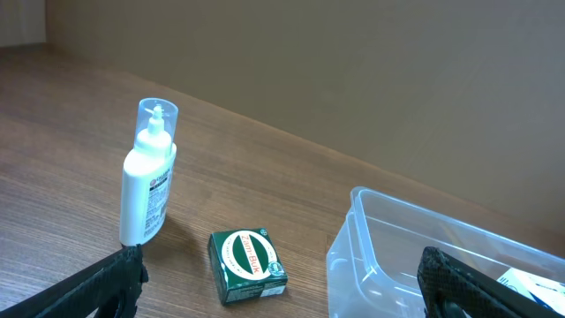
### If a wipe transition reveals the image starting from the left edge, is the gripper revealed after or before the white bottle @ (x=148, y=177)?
after

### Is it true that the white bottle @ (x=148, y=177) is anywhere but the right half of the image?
yes

